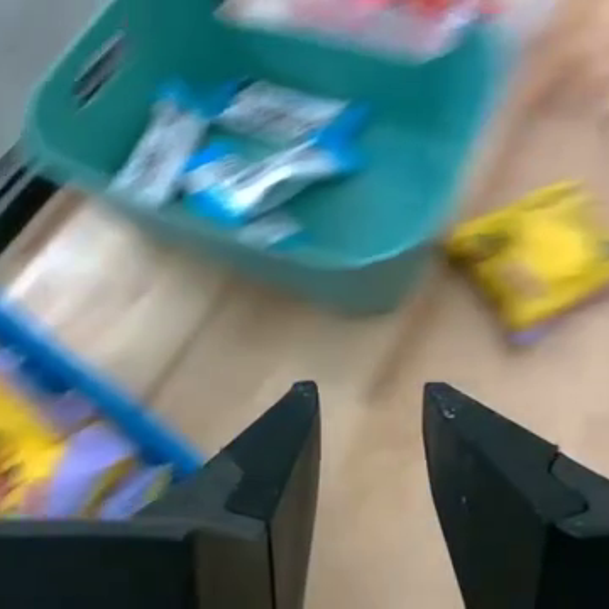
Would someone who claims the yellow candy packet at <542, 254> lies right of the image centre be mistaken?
no
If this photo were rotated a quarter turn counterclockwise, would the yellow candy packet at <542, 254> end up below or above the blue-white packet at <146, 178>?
above
